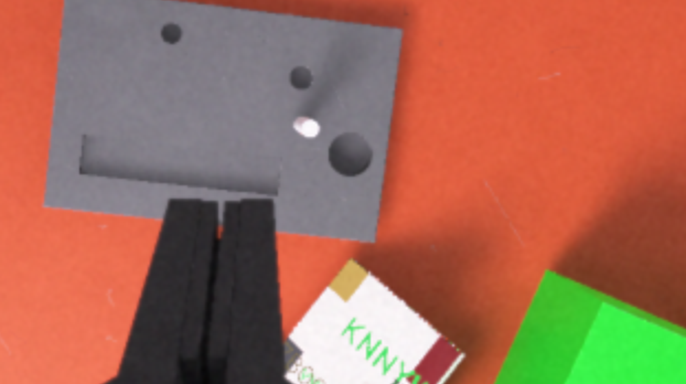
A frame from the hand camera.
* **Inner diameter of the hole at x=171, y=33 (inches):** 0.4
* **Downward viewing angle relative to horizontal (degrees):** 78
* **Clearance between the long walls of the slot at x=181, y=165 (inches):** 0.7
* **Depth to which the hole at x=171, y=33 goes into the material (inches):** 0.2
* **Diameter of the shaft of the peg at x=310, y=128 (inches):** 0.3
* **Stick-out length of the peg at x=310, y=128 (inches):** 1.4
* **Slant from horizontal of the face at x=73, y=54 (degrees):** 0
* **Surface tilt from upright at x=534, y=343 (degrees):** 0
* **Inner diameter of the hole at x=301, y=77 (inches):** 0.5
